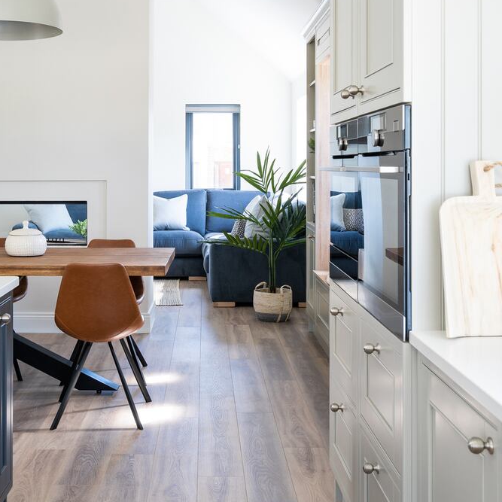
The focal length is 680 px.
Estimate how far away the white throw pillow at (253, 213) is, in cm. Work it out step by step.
Edges: (254, 197), (251, 238)
Physical size ~ 35.1 cm
Apparent size = sqrt((254 - 251)**2 + (238 - 197)**2) = 41 px
Distance from the camera = focal length * physical size / apparent size = 680 * 35.1 / 41 = 582.1 cm
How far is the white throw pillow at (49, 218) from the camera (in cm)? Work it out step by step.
Edges: (27, 219), (71, 219)
Physical size ~ 31.7 cm
Apparent size = 71 - 27 = 44 px
Distance from the camera = focal length * physical size / apparent size = 680 * 31.7 / 44 = 489.9 cm
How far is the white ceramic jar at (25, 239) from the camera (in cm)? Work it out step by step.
Edges: (4, 243), (47, 243)
Physical size ~ 22.0 cm
Apparent size = 47 - 4 = 43 px
Distance from the camera = focal length * physical size / apparent size = 680 * 22.0 / 43 = 347.9 cm
